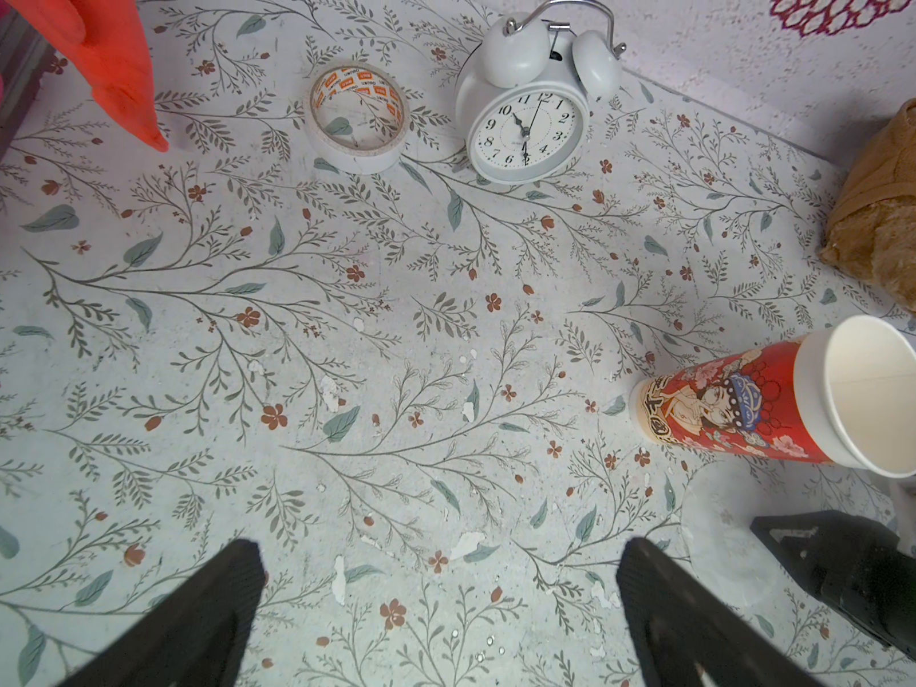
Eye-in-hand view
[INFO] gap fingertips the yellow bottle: not found
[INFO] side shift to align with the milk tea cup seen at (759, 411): right: 7.8 in
